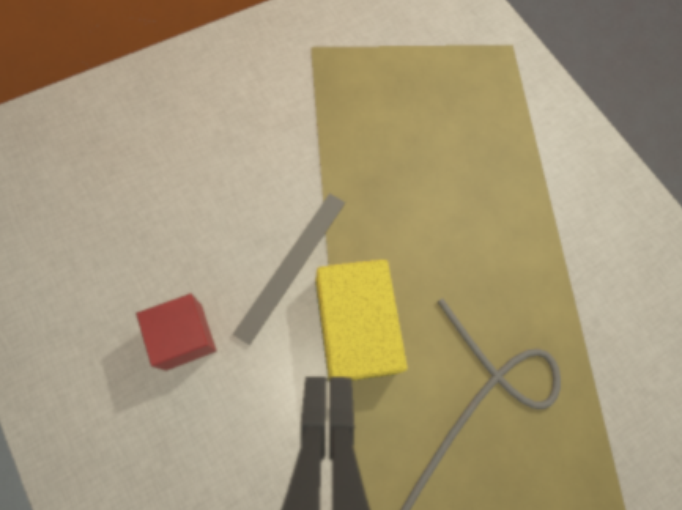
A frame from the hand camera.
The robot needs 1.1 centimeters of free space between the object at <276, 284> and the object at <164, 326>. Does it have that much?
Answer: Yes
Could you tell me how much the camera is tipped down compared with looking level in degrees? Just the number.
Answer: 70
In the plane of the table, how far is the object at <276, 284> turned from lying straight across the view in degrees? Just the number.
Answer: 59
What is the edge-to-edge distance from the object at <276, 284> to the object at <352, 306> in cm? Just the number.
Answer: 1.6
